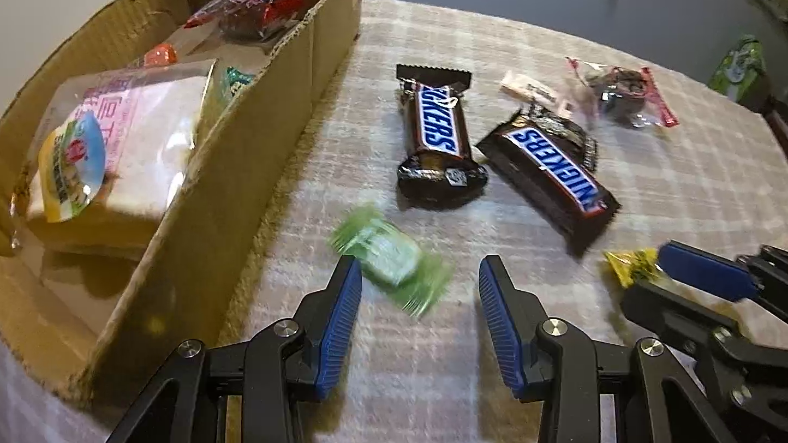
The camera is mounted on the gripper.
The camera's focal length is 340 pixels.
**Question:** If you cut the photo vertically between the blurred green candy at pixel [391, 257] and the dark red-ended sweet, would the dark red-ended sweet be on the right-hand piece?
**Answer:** No.

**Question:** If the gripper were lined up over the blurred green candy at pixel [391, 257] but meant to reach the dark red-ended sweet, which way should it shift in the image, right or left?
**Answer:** Left.

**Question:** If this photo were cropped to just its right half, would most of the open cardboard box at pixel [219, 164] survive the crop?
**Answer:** No.

